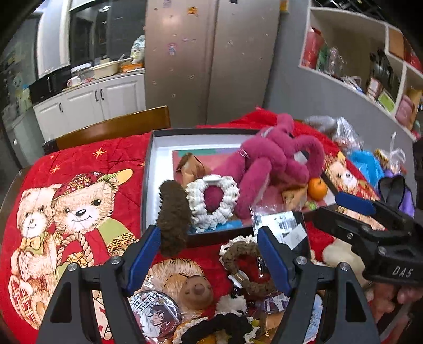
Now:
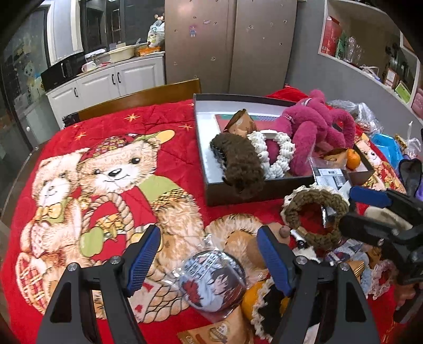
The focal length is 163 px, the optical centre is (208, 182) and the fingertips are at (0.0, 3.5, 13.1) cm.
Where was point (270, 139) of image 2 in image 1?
[213, 185]
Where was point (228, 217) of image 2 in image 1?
[169, 261]
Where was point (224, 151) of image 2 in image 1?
[161, 205]
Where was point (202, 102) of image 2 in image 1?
[160, 137]
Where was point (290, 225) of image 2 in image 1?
[228, 270]
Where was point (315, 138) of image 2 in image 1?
[268, 177]
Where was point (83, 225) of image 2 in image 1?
[58, 259]
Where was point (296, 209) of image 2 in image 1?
[231, 258]
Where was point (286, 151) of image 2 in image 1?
[228, 198]
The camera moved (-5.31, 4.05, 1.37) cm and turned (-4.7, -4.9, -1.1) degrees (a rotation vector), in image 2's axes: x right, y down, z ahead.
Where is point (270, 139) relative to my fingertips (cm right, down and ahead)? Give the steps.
Match in image 1: (213, 185)
Lens distortion: too large to triangulate
Depth ≈ 18.7 cm
Right of the camera ≈ 7.8 cm
Down from the camera ≈ -5.3 cm
Offset = (right, down, depth) - fingertips = (7.8, -5.3, 18.7) - (0.0, 3.5, 13.1) = (7.8, -8.8, 5.6) cm
If I closed now, would that point be between the fingertips? no
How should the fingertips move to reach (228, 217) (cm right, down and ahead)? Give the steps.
Match in image 1: (169, 261)
Lens distortion: too large to triangulate
Depth ≈ 16.5 cm
Right of the camera ≈ 2.2 cm
Down from the camera ≈ 3.7 cm
Offset = (right, down, depth) - fingertips = (2.2, 3.7, 16.5) - (0.0, 3.5, 13.1) = (2.2, 0.2, 3.4) cm
If I closed now, would that point be between the fingertips? no
